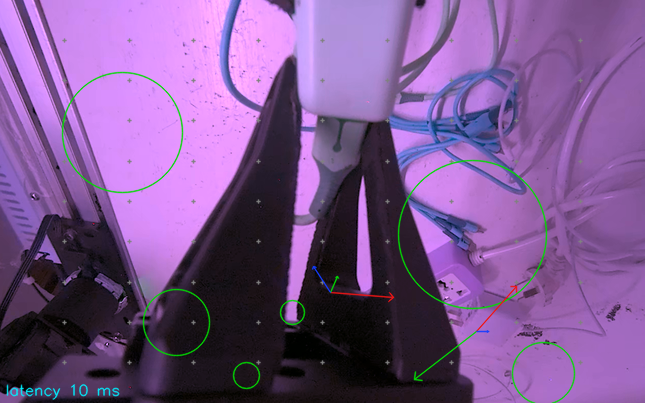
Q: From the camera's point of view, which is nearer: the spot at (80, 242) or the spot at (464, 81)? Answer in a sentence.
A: That would be the spot at (464, 81).
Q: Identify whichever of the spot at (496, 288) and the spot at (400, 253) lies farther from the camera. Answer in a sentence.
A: The spot at (496, 288) is more distant.
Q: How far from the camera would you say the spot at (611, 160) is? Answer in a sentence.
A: The spot at (611, 160) sits about 26.0 cm away.
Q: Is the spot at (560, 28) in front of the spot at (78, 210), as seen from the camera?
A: yes
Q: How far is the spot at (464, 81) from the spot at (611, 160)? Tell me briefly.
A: Around 14.4 cm.
